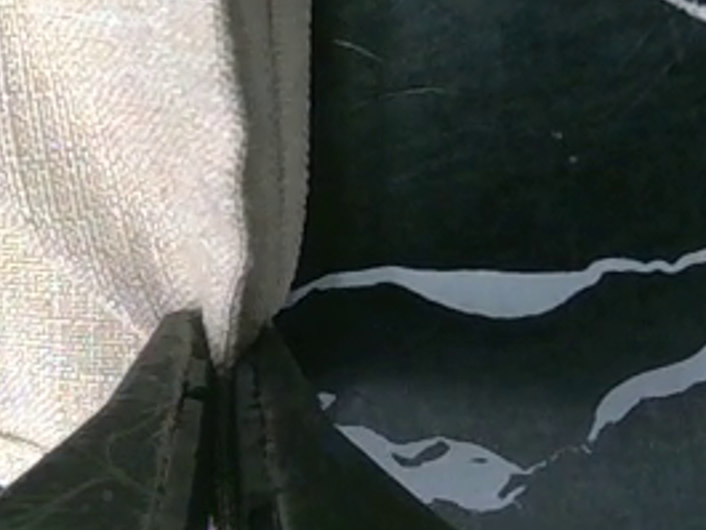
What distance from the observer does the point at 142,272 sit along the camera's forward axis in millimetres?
144

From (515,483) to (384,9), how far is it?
0.206 feet

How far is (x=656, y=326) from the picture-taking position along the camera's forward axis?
5.26 inches

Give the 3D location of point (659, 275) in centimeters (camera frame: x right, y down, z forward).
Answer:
(3.3, 0.1, 13.1)

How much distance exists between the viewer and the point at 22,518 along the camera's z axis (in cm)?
8.2

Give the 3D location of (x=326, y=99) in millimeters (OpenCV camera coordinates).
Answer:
(-3, -19, 132)

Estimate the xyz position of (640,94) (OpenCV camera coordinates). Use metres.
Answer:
(0.029, -0.018, 0.122)

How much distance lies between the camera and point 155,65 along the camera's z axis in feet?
0.424

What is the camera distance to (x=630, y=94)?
122 mm

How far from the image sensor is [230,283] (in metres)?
0.139

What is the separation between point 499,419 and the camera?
14.6 cm

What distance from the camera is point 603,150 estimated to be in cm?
12.6

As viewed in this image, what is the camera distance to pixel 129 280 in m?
0.145

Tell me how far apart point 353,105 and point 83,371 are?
5.5cm

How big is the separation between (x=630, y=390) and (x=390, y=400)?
0.030 m
